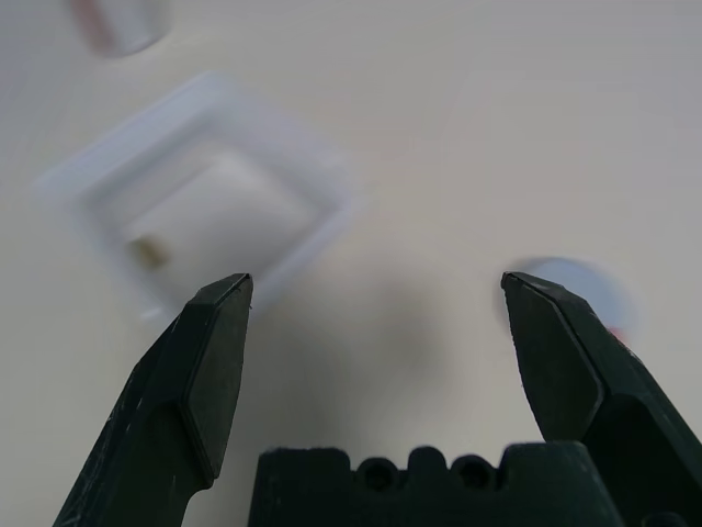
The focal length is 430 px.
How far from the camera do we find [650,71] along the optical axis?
0.968 ft

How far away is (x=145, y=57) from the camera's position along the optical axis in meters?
0.337

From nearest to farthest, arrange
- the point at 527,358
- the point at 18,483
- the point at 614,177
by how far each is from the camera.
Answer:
the point at 527,358
the point at 18,483
the point at 614,177

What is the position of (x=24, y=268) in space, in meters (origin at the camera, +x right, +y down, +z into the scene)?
(-0.177, 0.003, 0.237)

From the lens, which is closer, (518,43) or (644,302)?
(644,302)

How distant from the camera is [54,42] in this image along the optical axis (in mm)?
363

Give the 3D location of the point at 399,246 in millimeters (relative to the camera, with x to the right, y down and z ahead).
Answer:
(31, -9, 231)

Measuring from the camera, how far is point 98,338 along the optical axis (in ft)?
0.694

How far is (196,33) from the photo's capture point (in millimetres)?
353

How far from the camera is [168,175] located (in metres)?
0.268

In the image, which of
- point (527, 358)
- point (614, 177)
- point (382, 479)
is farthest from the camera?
point (614, 177)

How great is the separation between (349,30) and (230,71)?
10.2cm

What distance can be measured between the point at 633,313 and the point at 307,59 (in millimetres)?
273

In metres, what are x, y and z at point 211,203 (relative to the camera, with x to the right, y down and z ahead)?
(-0.078, -0.035, 0.256)

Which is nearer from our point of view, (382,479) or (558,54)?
(382,479)

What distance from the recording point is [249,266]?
231 millimetres

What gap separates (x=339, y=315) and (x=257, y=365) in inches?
1.79

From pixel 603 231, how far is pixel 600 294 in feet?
0.135

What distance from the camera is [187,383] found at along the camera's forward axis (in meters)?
0.079

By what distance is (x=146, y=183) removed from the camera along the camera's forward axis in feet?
0.872

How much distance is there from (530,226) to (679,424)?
17.7 cm

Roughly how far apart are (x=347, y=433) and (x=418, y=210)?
0.126 meters

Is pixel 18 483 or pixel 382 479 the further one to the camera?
pixel 18 483
